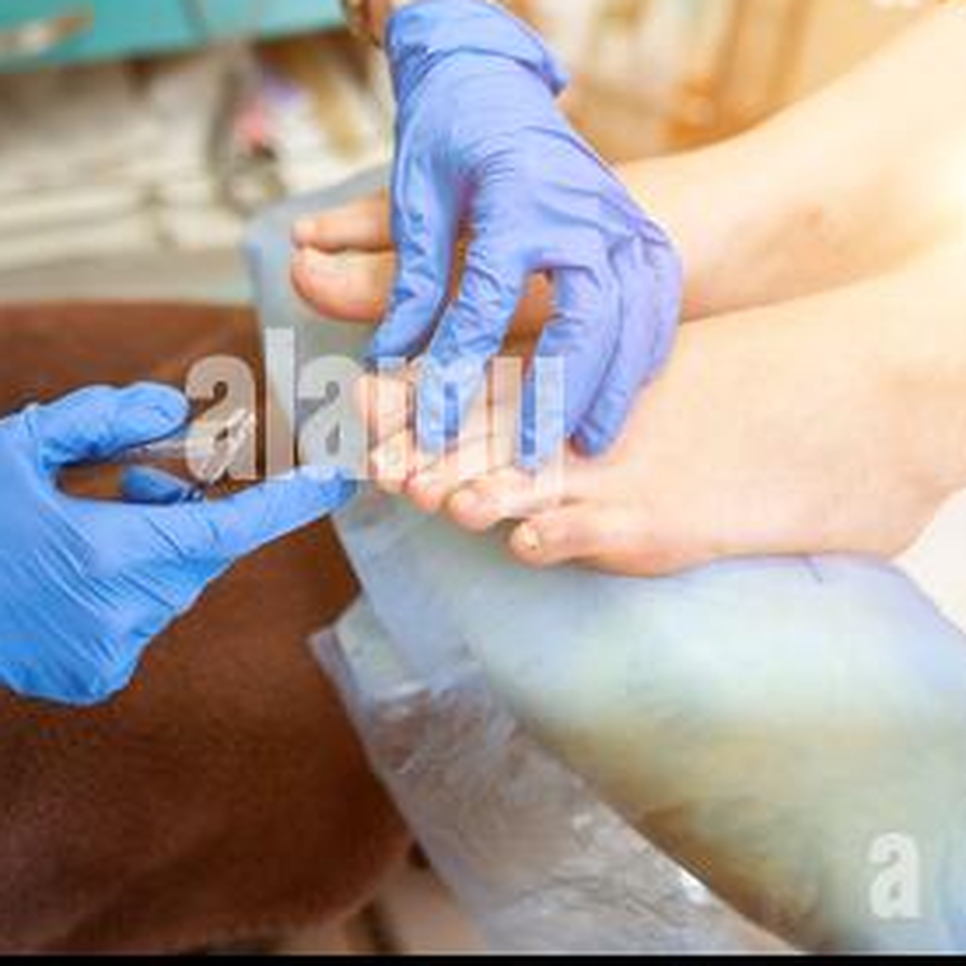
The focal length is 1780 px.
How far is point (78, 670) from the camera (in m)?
0.648
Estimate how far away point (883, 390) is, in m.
0.700
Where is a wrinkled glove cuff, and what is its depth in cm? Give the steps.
Pixel: (463, 33)
Endpoints: (390, 33), (558, 61)
Size in pixels = √((558 - 390)² + (61 - 33)²) = 170 px
Physical size ≈ 7.0 cm
Depth = focal length × physical size / size in pixels = 1780 × 7.0 / 170 = 73.3 cm
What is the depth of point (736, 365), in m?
0.706
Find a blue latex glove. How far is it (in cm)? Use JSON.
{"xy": [43, 554], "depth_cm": 63.3}
